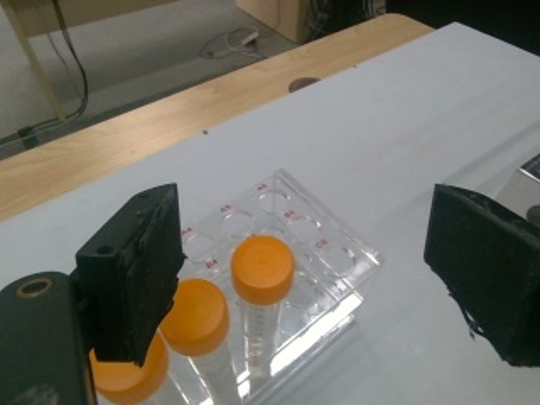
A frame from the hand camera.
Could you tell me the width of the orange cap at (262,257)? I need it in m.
0.019 meters.
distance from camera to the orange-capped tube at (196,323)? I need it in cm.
10.6 centimeters.
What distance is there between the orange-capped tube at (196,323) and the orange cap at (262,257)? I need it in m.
0.029 meters.
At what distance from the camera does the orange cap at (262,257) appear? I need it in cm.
11.9 centimeters.
